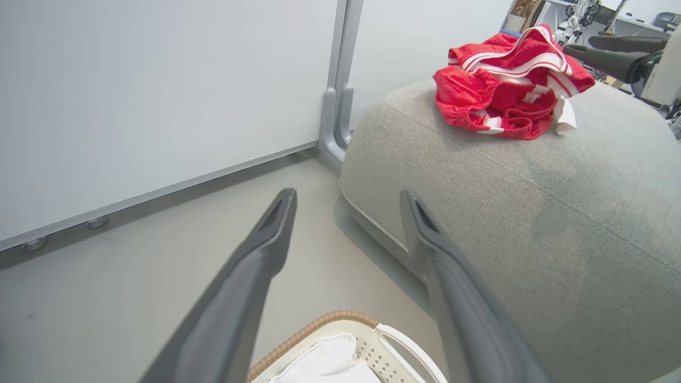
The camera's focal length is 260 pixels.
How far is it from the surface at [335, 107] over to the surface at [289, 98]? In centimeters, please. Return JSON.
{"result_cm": 14.8}
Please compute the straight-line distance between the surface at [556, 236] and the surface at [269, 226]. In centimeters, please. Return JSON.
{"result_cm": 34.1}
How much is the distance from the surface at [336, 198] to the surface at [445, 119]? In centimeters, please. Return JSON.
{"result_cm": 35.5}
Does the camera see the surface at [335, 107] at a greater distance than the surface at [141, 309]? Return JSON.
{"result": true}
